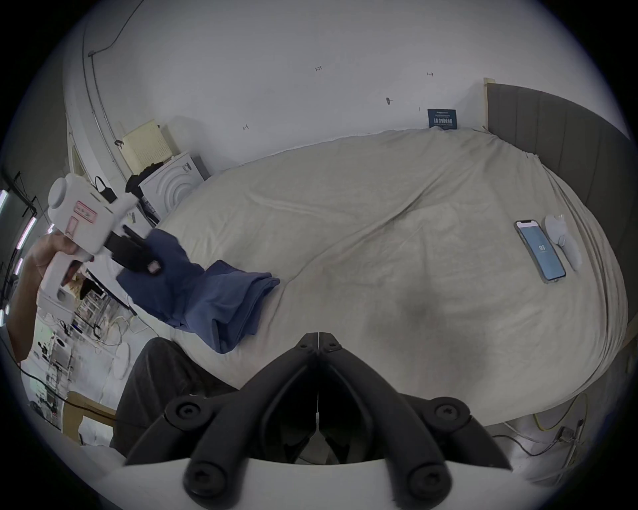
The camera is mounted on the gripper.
Input: Depth to the point at (182, 132), please. Tell me briefly.
Output: The camera is 1.227 m from the point at (182, 132).
Input: Give me the depth of the point at (383, 223). Tell me briefly.
Output: Approximately 0.352 m.
Input: how far the point at (463, 147) from the point at (362, 286)
Tell me briefly.
Output: ~0.671 m
Input: Taking 0.4 m as the threshold, is the point at (408, 302) beyond it from the camera?
Output: no
Input: So how far away from us is the point at (412, 326) in this picture? Tell me briefly.
Output: The point at (412, 326) sits about 0.213 m away.
Input: What depth does the camera see the point at (337, 356) at? Tell me briefly.
Output: The point at (337, 356) sits about 0.080 m away.
Input: Which is closer: the point at (362, 286), the point at (463, 147)? Tell me briefly.
Output: Should be the point at (362, 286).
Input: What's the length of the vector from the point at (383, 223) to the point at (182, 132)? Tell me briefly.
Output: approx 2.004 m
